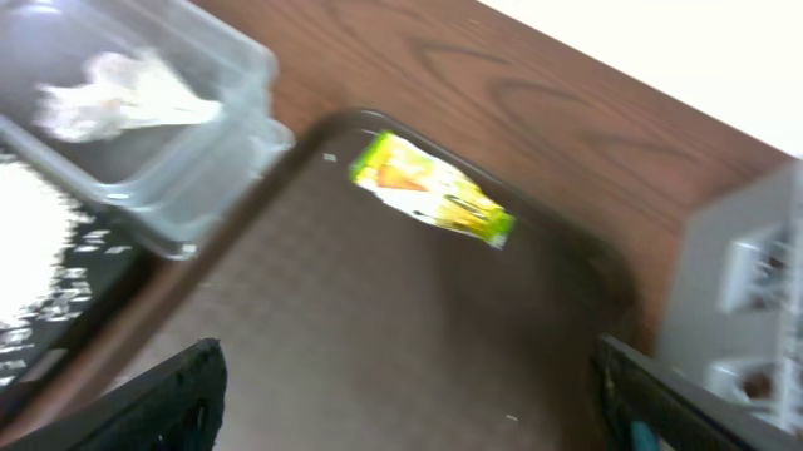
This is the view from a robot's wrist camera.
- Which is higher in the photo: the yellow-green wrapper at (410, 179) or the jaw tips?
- The yellow-green wrapper at (410, 179) is higher in the photo.
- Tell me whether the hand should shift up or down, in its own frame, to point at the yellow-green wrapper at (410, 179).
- It's down.
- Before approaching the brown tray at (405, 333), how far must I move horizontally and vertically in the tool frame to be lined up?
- The gripper should go 5 mm right and 125 mm down.
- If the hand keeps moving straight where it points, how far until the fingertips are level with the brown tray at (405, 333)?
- 165 mm forward.
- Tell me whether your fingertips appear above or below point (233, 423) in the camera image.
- In the camera image, the fingertips are above point (233, 423).
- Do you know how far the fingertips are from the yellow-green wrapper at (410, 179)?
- 247 mm from the fingertips.
